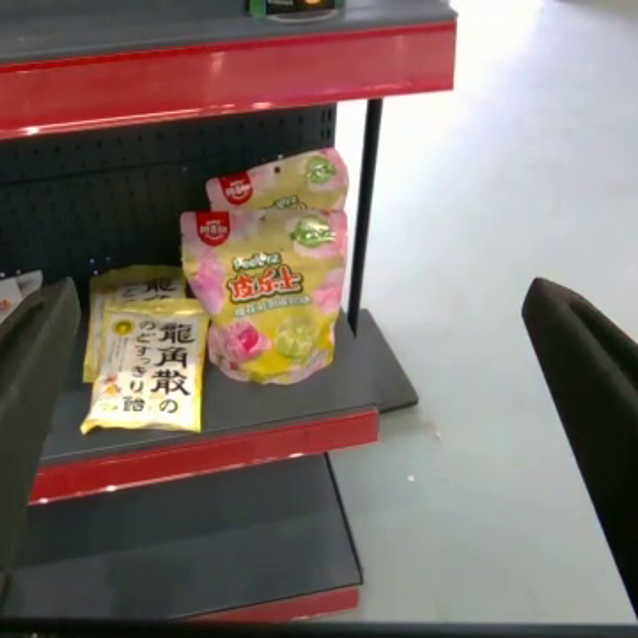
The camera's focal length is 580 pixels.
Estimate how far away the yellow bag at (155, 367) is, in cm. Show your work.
Real span ≈ 12.2 cm
Edge pixels: (97, 363), (202, 371)
Span in the image = √((202 - 97)² + (371 - 363)²) = 105 px
Distance from the camera = focal length · real span / span in the image = 580 · 12.2 / 105 = 67.4 cm
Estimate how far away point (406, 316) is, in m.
1.508
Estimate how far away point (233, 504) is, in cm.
101.0
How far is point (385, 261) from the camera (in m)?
1.632
